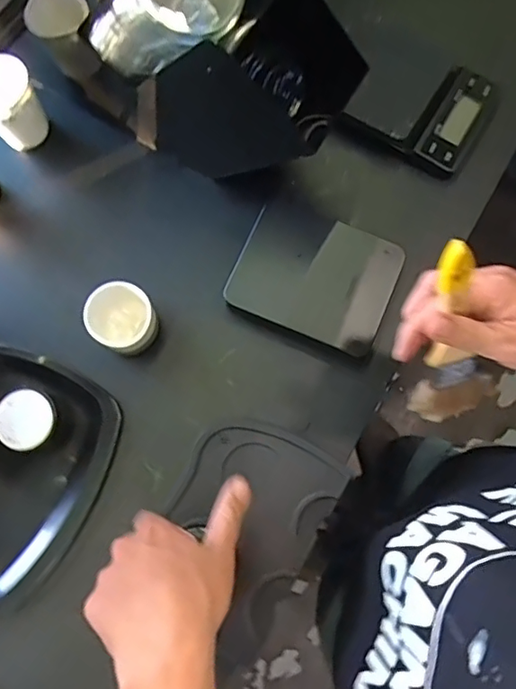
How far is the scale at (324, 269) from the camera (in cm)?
57.2
